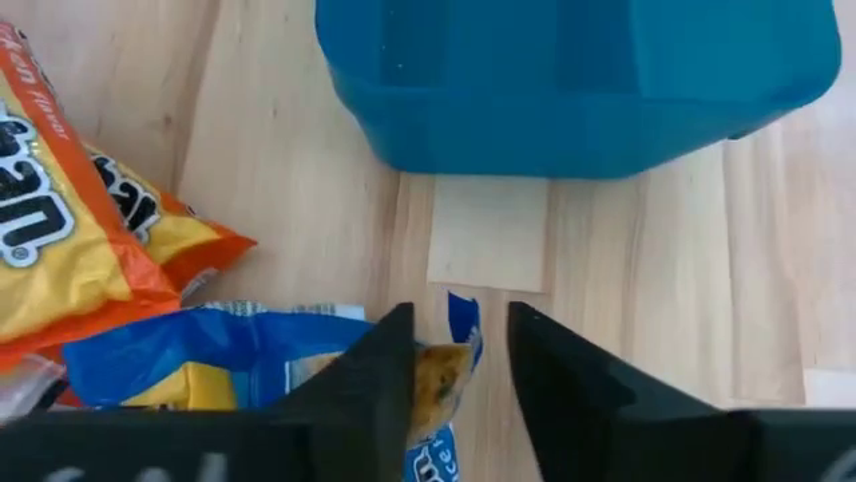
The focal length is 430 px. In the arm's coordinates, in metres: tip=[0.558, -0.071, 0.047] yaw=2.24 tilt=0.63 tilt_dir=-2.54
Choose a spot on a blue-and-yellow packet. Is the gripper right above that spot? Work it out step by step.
Blue-and-yellow packet: pixel (254, 355)
Where the gripper would land: (447, 330)
Error right in the picture ≈ -0.054 m
Error up in the picture ≈ -0.010 m
Picture right, in the arm's axes = (cos(yaw), sin(yaw)) = (cos(2.24), sin(2.24)) = (-0.620, 0.784)
Picture up, in the arm's axes = (-sin(yaw), cos(yaw)) = (-0.784, -0.620)
Move = error right × picture right + error up × picture up = -0.054 × (-0.620, 0.784) + (-0.010) × (-0.784, -0.620) = (0.041, -0.036) m
Goal = tip + move = (0.558, -0.071) + (0.041, -0.036) = (0.599, -0.107) m
Length of the move = √(0.041² + (-0.036)²) = 0.055 m
Lined up (within 0.02 m)? 0.055 ≥ 0.02, so no
